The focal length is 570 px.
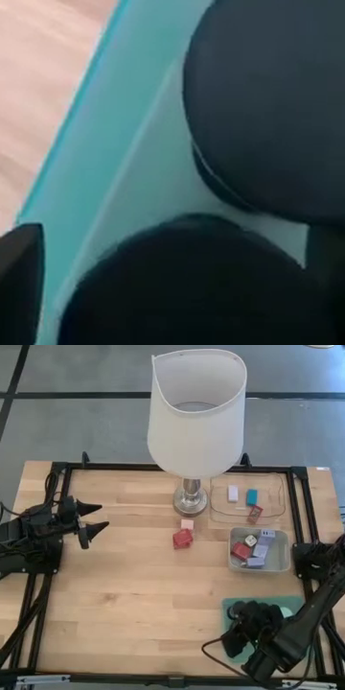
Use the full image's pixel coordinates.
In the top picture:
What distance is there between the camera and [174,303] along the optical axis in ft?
0.284

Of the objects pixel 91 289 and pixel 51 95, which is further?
pixel 51 95

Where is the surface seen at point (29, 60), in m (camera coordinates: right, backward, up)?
(-0.052, -0.201, 0.041)

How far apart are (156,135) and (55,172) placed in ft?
0.125

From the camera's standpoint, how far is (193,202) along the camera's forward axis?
195 mm

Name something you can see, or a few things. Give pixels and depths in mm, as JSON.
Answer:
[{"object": "teal plastic tray", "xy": [98, 154], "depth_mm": 198}]

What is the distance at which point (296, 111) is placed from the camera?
0.093 metres

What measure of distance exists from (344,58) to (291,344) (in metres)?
0.046

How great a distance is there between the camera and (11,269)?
0.083m

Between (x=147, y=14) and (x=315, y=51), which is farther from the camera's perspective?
(x=147, y=14)

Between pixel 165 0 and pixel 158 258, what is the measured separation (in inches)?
5.29

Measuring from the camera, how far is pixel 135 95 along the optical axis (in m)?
0.198

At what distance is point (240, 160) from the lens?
9.4 centimetres

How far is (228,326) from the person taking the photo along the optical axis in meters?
0.086

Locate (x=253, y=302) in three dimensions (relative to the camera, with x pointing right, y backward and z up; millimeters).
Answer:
(12, -87, -19)

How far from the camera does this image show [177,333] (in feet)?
0.282

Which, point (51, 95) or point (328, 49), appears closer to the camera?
point (328, 49)
